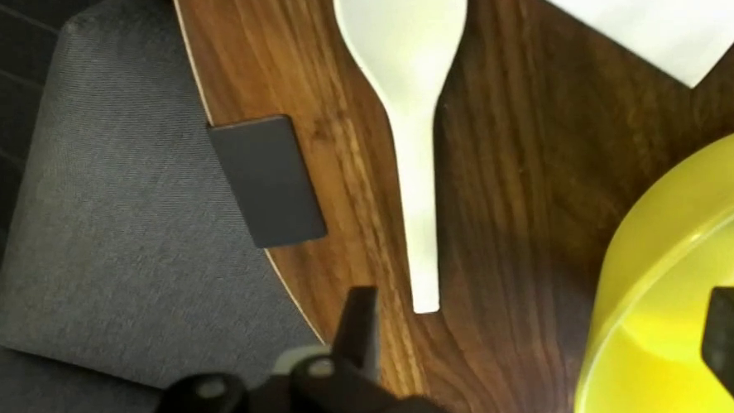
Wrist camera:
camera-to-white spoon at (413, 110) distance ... 19.4cm.
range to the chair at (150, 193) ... 99.5cm.
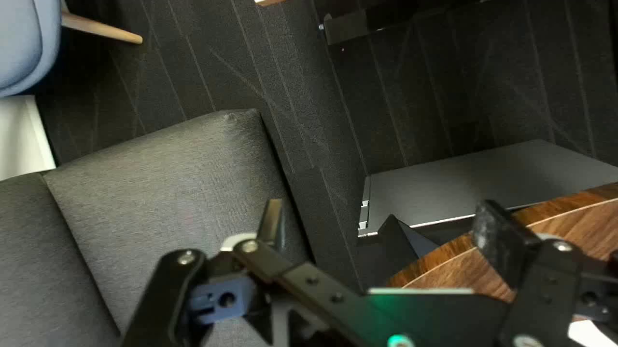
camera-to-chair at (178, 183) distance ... 103.0cm.
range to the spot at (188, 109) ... 142.4cm.
